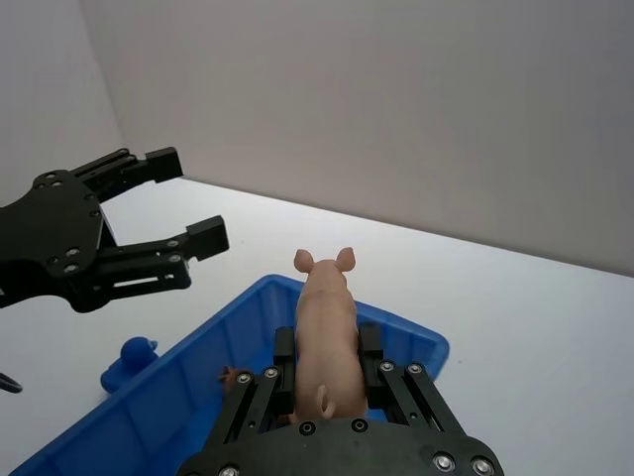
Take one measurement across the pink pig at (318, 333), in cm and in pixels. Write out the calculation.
True span ≈ 2.4 cm
Opposite edges: (296, 335), (357, 332)
Span in the image = √((357 - 296)² + (335 - 332)²) = 61 px
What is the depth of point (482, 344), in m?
0.382
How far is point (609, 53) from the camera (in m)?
0.373
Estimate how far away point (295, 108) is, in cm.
58.8
